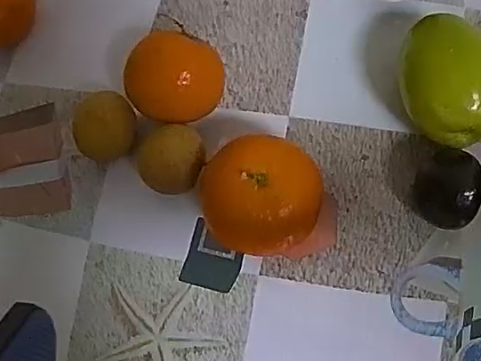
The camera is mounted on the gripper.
the orange at 259,194 broader than 2 inches
=> no
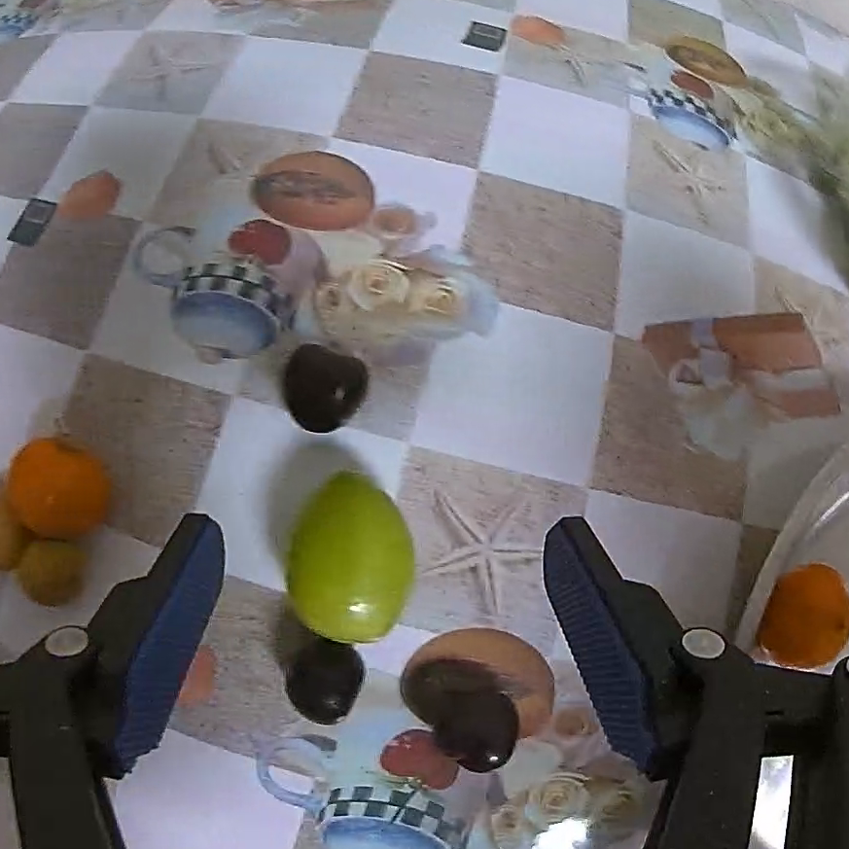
the green fruit at 348,560 broader than 1 inch
=> yes
